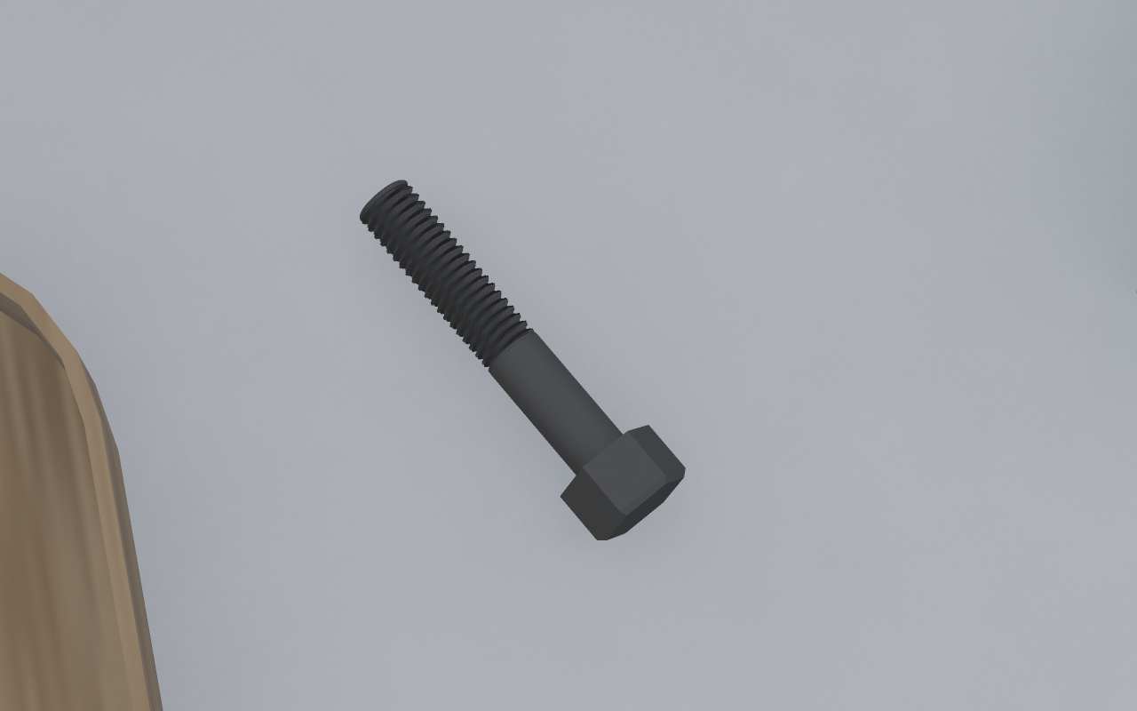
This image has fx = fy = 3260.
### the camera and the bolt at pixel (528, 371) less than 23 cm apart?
No

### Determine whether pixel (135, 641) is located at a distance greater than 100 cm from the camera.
No

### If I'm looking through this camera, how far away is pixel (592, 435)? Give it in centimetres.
50.4 cm

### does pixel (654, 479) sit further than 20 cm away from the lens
Yes

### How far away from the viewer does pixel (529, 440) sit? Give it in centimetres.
51.7 cm

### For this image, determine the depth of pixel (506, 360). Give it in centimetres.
50.8 cm

